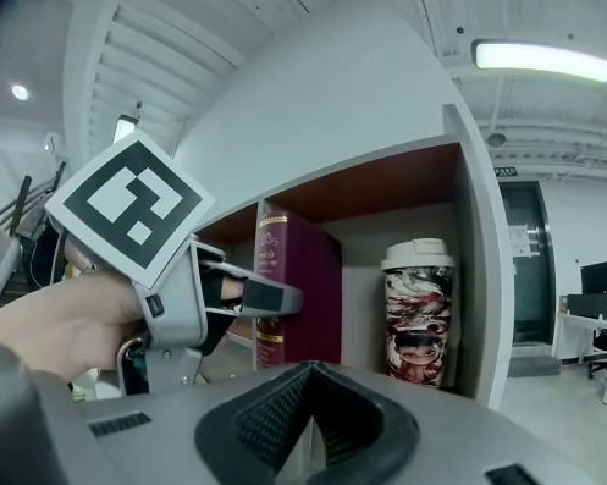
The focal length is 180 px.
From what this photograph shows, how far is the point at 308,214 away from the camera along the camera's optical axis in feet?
1.005

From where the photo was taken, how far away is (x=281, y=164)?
48.8 cm

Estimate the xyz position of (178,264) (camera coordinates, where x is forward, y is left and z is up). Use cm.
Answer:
(8.5, 6.3, -0.9)

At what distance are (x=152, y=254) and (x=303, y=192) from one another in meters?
0.196

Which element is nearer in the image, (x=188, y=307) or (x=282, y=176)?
(x=188, y=307)

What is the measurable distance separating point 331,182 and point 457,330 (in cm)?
24.2

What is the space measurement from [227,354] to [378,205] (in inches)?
21.88

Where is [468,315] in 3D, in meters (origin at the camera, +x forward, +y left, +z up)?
(0.137, -0.169, -0.070)

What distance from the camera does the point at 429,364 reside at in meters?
0.136

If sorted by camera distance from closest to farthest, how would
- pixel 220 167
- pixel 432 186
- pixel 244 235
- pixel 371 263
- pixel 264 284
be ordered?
pixel 264 284, pixel 432 186, pixel 371 263, pixel 244 235, pixel 220 167

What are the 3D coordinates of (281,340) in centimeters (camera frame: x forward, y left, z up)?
(16.7, 2.3, -9.7)

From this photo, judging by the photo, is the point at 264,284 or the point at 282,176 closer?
the point at 264,284

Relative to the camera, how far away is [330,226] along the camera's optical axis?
1.085 feet

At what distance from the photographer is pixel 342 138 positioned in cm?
38.7

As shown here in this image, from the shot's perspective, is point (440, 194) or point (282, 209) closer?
point (440, 194)

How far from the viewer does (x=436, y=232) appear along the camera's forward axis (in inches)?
8.88

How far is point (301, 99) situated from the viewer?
518mm

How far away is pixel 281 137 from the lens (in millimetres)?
522

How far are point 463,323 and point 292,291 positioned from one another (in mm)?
202

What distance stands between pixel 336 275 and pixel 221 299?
194mm

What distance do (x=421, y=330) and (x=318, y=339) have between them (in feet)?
0.417

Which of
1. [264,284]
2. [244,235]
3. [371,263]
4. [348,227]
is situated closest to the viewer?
[264,284]

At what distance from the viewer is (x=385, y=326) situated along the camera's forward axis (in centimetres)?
24.0
